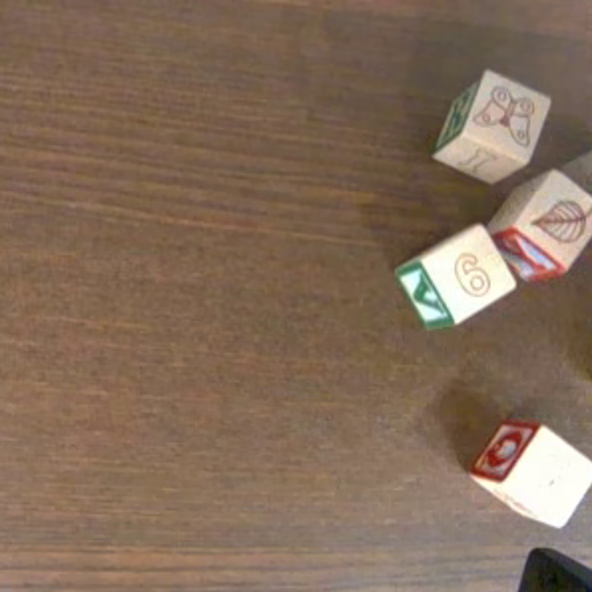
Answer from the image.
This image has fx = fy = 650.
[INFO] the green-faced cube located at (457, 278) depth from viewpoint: 10.0 in
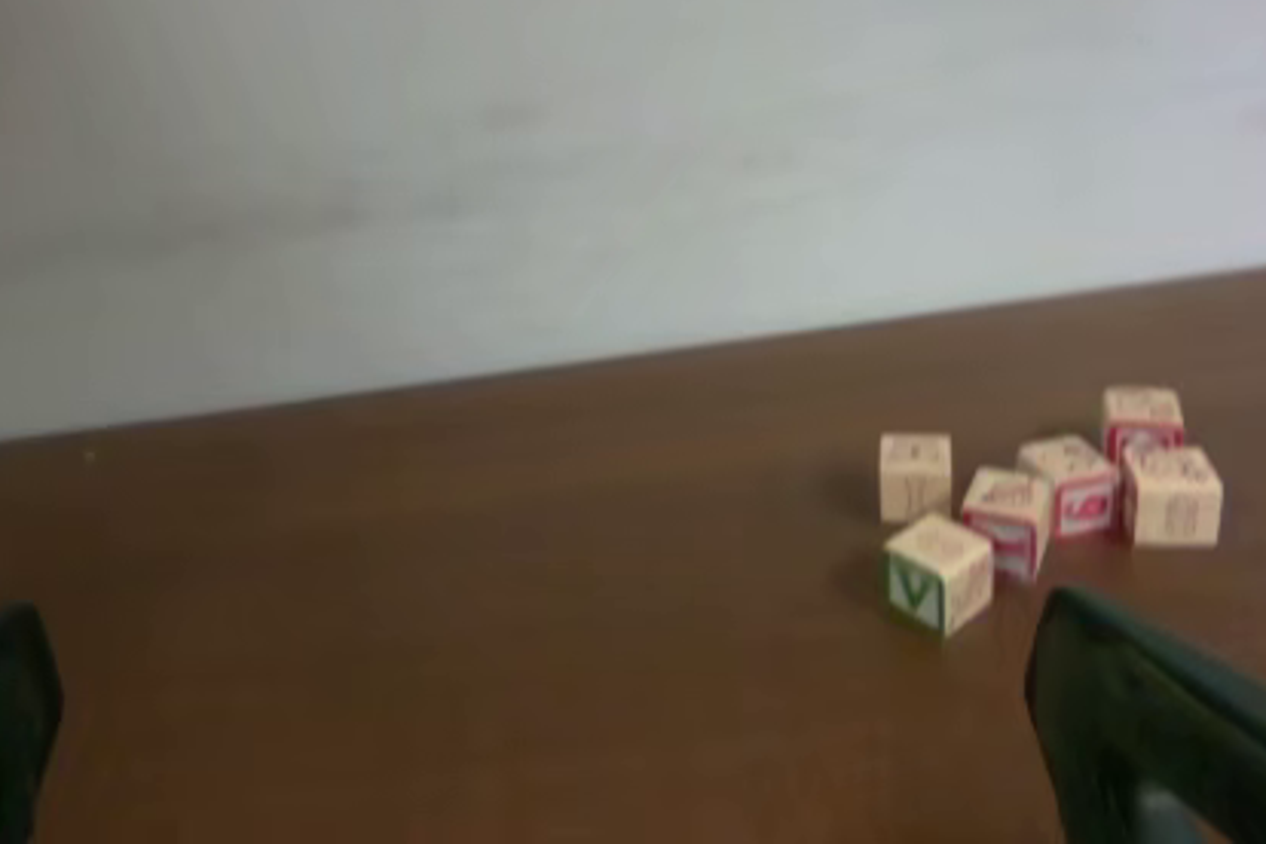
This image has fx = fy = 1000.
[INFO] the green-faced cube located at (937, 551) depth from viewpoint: 15.3 in
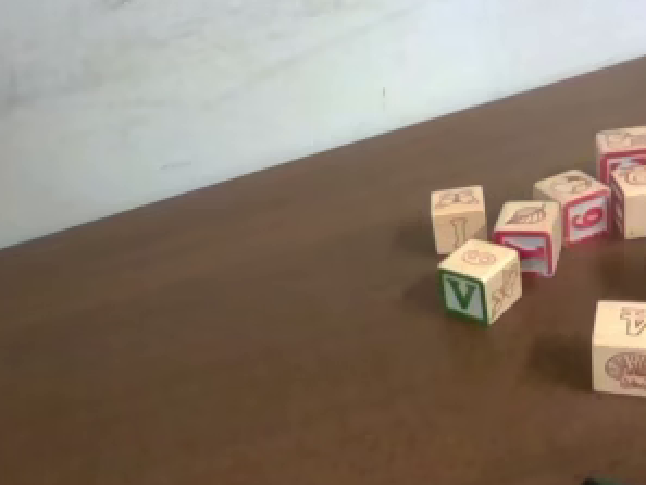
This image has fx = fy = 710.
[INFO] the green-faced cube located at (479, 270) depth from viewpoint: 14.1 in
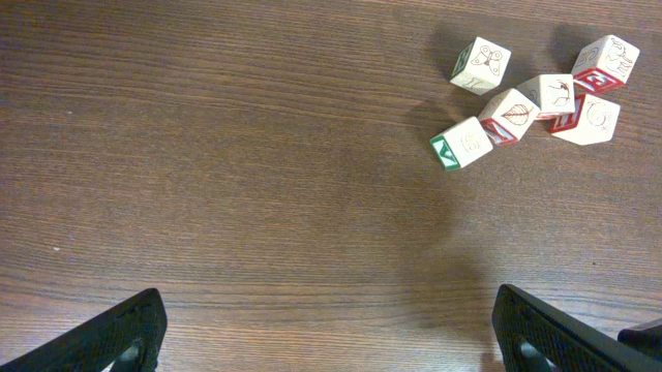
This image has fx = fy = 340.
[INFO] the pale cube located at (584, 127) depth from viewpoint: 10.4 in
